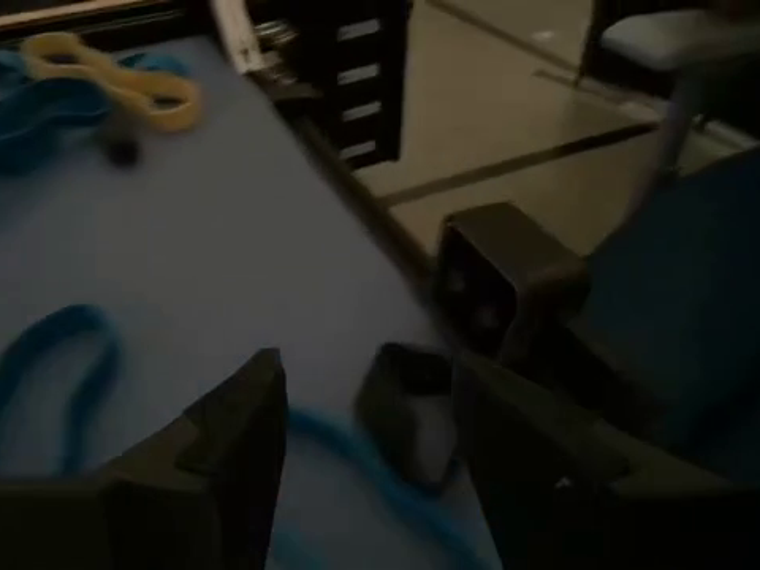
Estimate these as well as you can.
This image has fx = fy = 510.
> Before approaching the small dark block at x=507, y=285, how far must I move horizontally and vertically to be lined up (cm)? Answer in a sentence. If it isn't there, say "missing".
It needs 4.6cm right and 0.1cm up.
